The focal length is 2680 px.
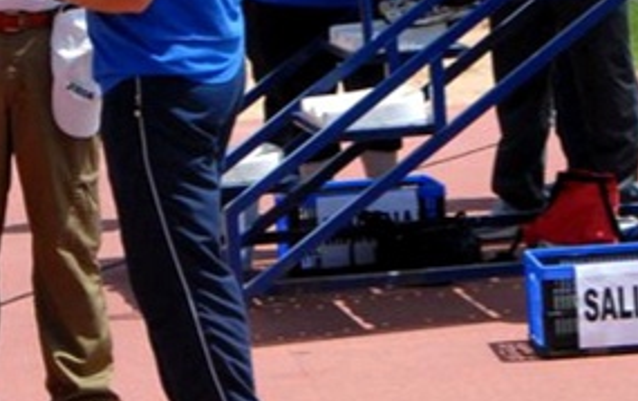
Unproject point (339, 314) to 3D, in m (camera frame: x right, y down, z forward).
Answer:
(0.07, 0.40, 9.39)

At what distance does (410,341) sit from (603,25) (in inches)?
72.7

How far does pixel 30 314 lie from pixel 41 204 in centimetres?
226

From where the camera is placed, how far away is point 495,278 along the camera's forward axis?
973cm

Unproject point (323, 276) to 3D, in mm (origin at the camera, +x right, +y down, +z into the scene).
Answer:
(17, 274, 9690)

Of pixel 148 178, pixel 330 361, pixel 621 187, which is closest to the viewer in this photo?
pixel 148 178

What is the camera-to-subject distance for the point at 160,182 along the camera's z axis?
6.72m

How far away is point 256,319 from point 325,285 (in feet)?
1.21

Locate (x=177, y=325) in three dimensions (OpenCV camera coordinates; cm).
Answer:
(-35, 31, 675)

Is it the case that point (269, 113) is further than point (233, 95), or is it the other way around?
point (269, 113)

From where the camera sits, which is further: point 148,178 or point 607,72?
point 607,72

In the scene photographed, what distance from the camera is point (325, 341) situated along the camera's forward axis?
29.4 ft

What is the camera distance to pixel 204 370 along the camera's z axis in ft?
22.2

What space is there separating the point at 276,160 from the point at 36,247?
210cm

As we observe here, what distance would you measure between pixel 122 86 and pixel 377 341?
236 centimetres

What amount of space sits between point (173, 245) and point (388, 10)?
372 centimetres

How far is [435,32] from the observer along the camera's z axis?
9.78 meters

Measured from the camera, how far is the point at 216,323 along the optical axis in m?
6.77

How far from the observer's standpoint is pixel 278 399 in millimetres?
8145

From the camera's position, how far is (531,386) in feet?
26.6

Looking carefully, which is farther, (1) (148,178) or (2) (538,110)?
(2) (538,110)

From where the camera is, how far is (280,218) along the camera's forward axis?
31.9 feet

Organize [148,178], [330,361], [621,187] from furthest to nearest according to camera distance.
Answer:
[621,187] → [330,361] → [148,178]
